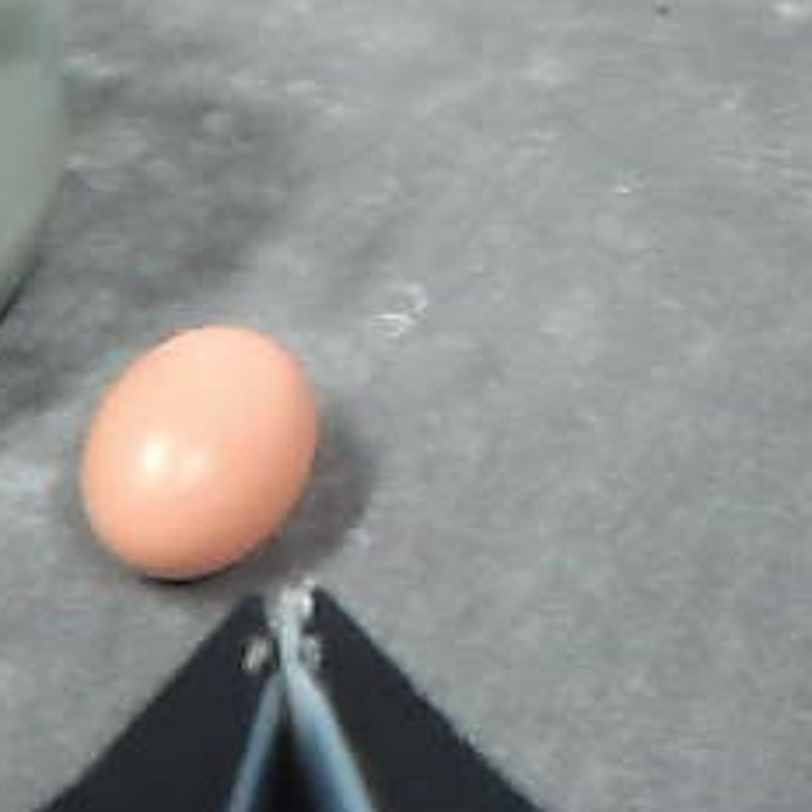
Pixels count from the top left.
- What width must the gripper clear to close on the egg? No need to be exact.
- Around 53 millimeters, I'd say.
